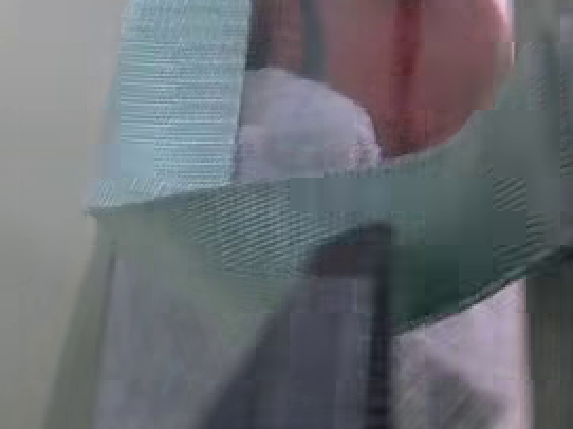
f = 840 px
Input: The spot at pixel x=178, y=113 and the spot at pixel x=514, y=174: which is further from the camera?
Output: spot at pixel x=178, y=113
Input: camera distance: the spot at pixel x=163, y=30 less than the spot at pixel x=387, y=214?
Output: Nope
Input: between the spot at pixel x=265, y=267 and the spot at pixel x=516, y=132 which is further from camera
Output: spot at pixel x=265, y=267
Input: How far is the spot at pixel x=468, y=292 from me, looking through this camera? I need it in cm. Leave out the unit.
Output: 8.4
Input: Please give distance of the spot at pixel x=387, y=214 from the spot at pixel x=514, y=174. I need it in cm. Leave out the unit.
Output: 2.5
